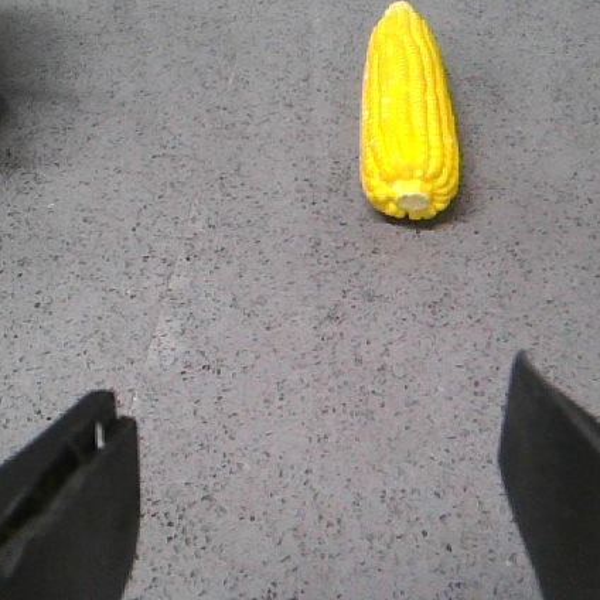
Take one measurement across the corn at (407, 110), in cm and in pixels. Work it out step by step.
Physical span: about 4.8 cm
Edge pixels: (362, 110), (452, 110)
Span in the image = 452 - 362 = 90 px
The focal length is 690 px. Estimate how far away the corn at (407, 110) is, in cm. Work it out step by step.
Depth = focal length * physical span / span in the image = 690 * 4.8 / 90 = 36.8 cm
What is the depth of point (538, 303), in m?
0.339
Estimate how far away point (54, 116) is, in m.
0.443
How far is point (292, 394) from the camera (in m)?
0.312
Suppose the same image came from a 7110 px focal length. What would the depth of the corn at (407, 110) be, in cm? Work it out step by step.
Depth = focal length * physical span / span in the image = 7110 * 4.8 / 90 = 379.2 cm
